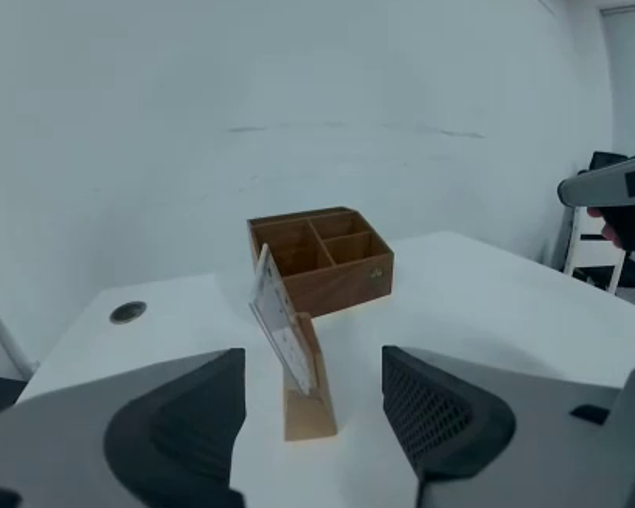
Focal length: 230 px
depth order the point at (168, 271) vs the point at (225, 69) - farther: the point at (168, 271)
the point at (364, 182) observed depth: 72.0 cm
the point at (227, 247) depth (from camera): 65.5 cm
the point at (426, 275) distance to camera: 42.1 cm
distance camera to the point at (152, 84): 43.6 cm
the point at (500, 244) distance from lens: 110.7 cm
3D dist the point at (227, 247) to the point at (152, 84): 49.3 cm
